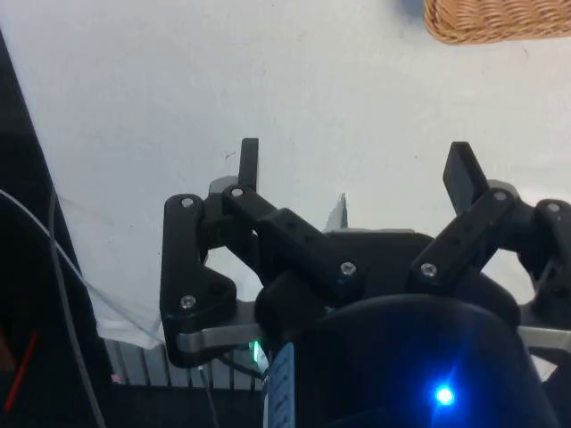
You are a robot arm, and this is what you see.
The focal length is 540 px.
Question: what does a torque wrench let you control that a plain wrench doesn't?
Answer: It lets you tighten a fastener to a set torque.

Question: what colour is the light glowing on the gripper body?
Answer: It's blue.

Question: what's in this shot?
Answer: A black two-fingered gripper is held over a white surface, with part of a woven basket at the top right and some cables on the left.

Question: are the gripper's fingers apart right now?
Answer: Yes, there's a clear gap between them.

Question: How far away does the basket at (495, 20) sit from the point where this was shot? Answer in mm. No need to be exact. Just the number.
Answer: 484

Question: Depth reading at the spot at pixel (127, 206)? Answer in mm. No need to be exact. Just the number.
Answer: 731

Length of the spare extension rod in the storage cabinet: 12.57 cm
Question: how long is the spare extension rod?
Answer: The spare extension rod is 12.57 cm long.

